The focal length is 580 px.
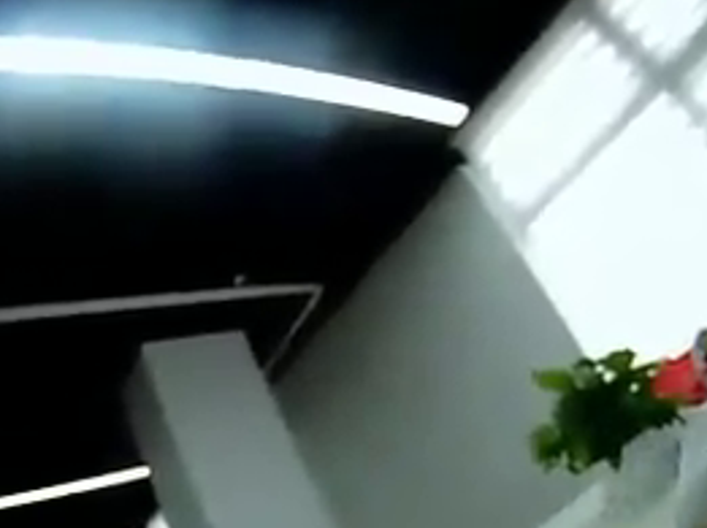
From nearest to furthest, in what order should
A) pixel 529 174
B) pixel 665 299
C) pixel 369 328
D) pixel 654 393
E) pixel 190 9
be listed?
pixel 654 393
pixel 190 9
pixel 665 299
pixel 529 174
pixel 369 328

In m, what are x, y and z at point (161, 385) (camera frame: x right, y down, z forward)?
(-1.105, 0.689, 3.113)

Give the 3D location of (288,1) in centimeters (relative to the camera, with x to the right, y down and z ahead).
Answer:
(-27.2, -111.3, 223.9)

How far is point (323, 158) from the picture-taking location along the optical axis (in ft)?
10.133

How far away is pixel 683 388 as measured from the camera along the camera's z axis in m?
1.555

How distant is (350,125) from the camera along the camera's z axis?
2.976m

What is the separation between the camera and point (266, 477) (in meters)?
3.050

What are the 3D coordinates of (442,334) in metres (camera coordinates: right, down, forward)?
(0.510, 0.399, 3.230)

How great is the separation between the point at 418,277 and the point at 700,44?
2.036 meters

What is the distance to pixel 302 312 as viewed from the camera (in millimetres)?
3986

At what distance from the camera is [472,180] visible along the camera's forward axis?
310.2 centimetres

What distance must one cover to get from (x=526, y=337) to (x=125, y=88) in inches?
88.43

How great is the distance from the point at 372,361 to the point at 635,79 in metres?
2.301

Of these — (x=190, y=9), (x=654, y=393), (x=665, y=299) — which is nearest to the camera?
(x=654, y=393)

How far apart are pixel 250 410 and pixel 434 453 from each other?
112.8 centimetres

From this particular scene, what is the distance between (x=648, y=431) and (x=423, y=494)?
8.103 feet

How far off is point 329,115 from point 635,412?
7.194 ft

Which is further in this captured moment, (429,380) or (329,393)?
(329,393)

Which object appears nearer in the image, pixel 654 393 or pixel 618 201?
pixel 654 393

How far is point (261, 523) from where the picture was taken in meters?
2.834

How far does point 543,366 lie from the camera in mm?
2754

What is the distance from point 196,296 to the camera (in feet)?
10.494

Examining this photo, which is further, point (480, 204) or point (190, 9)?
point (480, 204)
